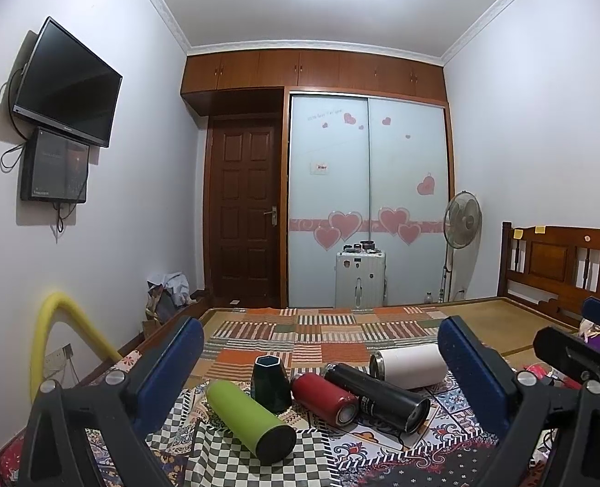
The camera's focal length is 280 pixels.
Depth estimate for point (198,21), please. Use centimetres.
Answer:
171.8 cm
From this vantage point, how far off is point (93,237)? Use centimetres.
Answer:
126.1 cm
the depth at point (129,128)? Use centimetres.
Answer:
152.6 cm
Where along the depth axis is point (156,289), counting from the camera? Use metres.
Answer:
1.881 m
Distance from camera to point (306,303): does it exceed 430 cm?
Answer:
No
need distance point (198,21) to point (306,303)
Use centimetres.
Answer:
265.6 cm
